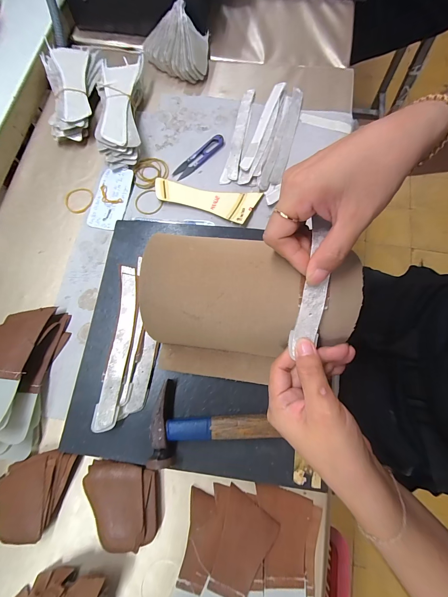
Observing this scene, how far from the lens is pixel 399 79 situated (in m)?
1.12

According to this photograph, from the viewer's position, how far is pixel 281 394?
0.22 metres

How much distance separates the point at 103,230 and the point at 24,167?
185 millimetres

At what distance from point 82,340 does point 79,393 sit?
0.227 feet

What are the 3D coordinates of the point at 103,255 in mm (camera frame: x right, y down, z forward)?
(-176, -63, 388)

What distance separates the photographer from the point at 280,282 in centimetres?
21.7

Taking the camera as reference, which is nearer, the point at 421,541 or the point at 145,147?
the point at 421,541

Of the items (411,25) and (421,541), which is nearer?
(421,541)

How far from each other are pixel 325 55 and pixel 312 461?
642mm

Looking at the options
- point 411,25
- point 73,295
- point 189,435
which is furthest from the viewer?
point 411,25

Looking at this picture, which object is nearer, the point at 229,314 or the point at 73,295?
the point at 229,314

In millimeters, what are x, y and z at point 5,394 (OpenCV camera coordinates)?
(-246, 108, 298)

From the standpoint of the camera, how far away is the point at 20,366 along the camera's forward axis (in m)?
0.32

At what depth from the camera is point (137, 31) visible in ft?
1.64

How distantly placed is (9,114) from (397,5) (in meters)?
0.98

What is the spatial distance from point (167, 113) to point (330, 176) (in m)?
0.40

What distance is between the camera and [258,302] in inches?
8.72

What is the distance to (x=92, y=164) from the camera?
16.93 inches

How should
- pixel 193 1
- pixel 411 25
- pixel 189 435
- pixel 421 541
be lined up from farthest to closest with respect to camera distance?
pixel 411 25 > pixel 193 1 > pixel 189 435 > pixel 421 541

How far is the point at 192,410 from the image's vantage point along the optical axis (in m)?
0.31

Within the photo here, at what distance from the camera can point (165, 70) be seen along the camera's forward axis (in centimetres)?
46.6

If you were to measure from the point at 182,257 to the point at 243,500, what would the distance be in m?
0.28

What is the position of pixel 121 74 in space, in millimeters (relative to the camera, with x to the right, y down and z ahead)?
(-164, -359, 426)
